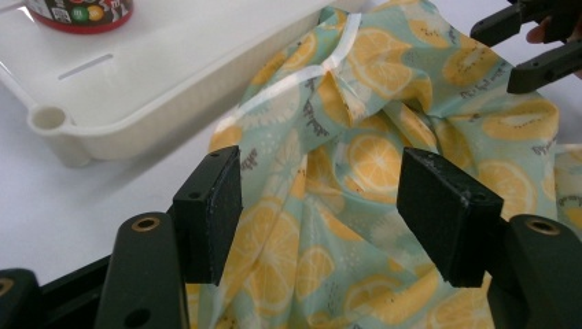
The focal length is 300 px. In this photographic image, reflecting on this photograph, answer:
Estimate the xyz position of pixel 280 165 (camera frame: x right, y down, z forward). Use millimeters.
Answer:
(-5, 0, 146)

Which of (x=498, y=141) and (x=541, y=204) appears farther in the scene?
(x=498, y=141)

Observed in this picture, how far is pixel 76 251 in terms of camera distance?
0.484ft

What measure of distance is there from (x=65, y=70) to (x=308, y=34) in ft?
0.50

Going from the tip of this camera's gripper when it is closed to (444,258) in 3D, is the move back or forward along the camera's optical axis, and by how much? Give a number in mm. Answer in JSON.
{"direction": "back", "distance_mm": 33}

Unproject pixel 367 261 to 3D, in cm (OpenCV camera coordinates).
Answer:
(4.2, 5.4, 16.5)

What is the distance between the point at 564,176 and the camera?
20.0 centimetres

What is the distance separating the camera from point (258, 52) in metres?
0.20

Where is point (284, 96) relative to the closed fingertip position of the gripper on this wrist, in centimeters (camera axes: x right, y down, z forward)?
(-1.3, -3.5, 3.1)

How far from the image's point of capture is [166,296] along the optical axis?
51mm

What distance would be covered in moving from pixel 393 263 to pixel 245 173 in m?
0.10

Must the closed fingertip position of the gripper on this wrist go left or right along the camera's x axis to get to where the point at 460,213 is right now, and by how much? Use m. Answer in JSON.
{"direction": "right", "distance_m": 0.032}

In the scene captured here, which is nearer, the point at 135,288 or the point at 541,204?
the point at 135,288

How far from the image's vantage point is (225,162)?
0.299ft

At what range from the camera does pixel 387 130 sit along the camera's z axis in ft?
0.78

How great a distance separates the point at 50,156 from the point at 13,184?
0.068 feet

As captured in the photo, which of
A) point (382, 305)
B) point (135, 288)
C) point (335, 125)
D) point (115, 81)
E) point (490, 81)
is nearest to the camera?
point (135, 288)

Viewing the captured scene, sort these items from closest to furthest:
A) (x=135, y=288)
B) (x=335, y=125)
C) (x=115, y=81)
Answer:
1. (x=135, y=288)
2. (x=335, y=125)
3. (x=115, y=81)

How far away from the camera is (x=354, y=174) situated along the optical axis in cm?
21.1

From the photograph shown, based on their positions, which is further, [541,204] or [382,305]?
[541,204]

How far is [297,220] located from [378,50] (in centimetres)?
10.9

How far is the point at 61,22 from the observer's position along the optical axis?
7.38 inches

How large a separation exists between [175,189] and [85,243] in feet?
0.17

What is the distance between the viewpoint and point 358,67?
0.539 feet

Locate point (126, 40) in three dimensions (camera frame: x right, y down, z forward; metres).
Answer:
(-0.115, -0.087, 0.207)

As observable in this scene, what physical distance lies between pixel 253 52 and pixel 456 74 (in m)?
0.14

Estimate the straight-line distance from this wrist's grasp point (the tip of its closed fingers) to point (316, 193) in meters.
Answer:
0.07
